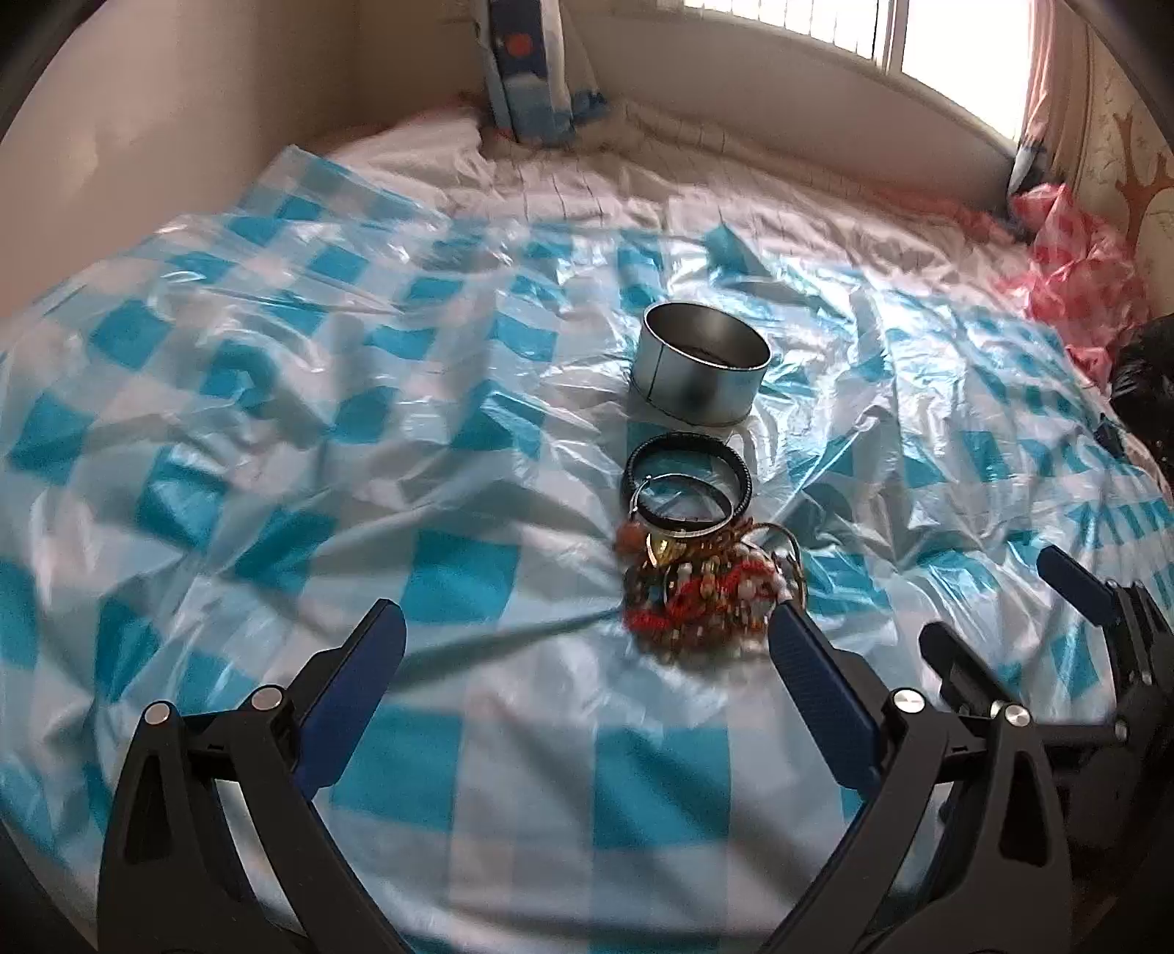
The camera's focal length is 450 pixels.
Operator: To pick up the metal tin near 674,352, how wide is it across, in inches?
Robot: 3.6
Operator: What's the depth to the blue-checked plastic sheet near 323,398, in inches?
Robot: 11.4
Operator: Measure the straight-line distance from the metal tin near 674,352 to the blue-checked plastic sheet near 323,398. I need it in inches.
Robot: 9.9
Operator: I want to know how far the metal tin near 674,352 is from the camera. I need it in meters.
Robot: 0.286
